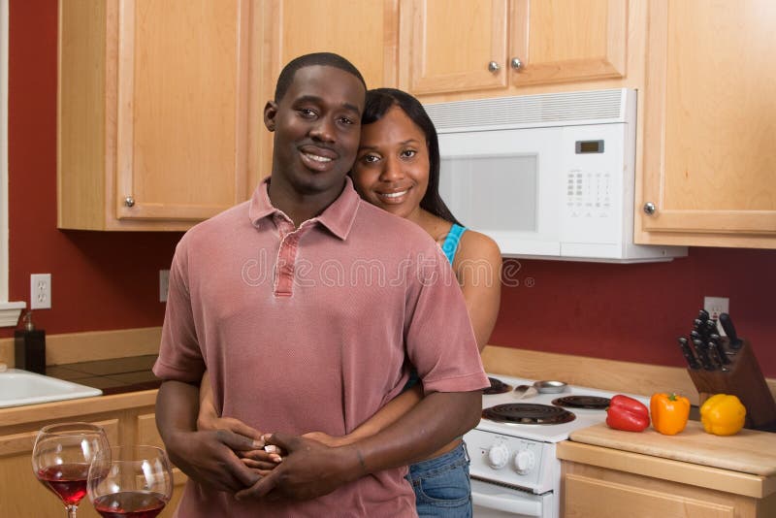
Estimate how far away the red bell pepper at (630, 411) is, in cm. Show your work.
Opposite edges: (605, 419), (650, 419)
True size parallel to the image plane ≈ 11.6 cm
Size in pixels = 650 − 605 = 45 px
Focal length ≈ 870 px
Distance from the camera = focal length × true size ÷ size in pixels = 870 × 11.6 ÷ 45 = 224.3 cm
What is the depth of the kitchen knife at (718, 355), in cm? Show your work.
Opposite edges: (712, 340), (725, 371)
True size parallel to the image plane ≈ 8.8 cm
Size in pixels = √((725 − 712)² + (371 − 340)²) = 34 px
Distance from the camera = focal length × true size ÷ size in pixels = 870 × 8.8 ÷ 34 = 225.2 cm
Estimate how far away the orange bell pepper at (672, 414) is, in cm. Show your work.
Opposite edges: (670, 393), (670, 435)
True size parallel to the image plane ≈ 10.7 cm
Size in pixels = 435 − 393 = 42 px
Distance from the camera = focal length × true size ÷ size in pixels = 870 × 10.7 ÷ 42 = 221.6 cm
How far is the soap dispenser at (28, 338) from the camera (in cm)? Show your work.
Opposite edges: (30, 310), (29, 372)
True size parallel to the image plane ≈ 19.9 cm
Size in pixels = √((30 − 29)² + (372 − 310)²) = 62 px
Distance from the camera = focal length × true size ÷ size in pixels = 870 × 19.9 ÷ 62 = 279.2 cm
